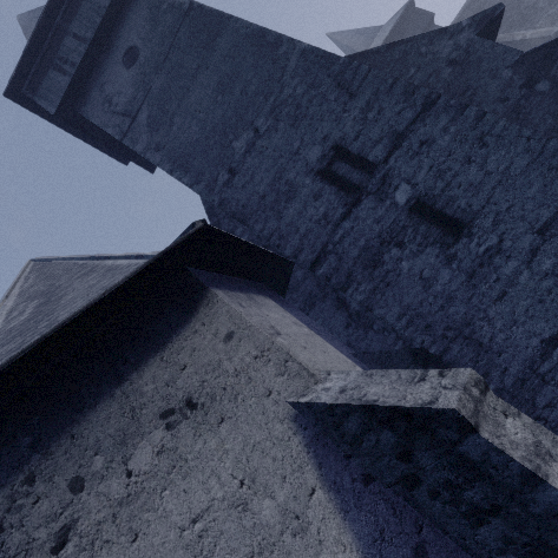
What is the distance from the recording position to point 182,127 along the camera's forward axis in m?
7.83

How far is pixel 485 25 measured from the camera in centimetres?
846

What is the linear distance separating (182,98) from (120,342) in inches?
231

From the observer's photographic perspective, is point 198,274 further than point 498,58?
No

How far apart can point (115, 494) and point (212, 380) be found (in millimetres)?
1399

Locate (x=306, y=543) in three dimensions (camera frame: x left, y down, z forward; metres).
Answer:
(-0.22, 2.31, 3.25)

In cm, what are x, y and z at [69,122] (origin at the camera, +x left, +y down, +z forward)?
(523, -387, 902)

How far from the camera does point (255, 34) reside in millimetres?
7455

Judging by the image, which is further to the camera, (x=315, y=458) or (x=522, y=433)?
(x=315, y=458)

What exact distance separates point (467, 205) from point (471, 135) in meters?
1.07

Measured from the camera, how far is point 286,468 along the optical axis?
11.8 feet

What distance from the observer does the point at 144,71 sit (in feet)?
27.3

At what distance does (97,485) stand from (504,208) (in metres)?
6.23

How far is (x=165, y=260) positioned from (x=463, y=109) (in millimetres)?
5030

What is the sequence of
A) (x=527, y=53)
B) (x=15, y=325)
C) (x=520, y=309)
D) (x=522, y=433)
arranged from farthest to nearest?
(x=527, y=53), (x=520, y=309), (x=15, y=325), (x=522, y=433)

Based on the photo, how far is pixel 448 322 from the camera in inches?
231

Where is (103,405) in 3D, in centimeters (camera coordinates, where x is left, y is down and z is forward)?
(184, 132, 372)

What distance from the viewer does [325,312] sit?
29.7ft

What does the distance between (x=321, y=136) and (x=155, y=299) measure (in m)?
4.21

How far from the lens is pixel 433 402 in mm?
3237

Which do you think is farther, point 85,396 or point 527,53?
point 527,53

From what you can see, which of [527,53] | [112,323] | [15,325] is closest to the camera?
[112,323]

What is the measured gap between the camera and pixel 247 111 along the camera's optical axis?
7.35 metres
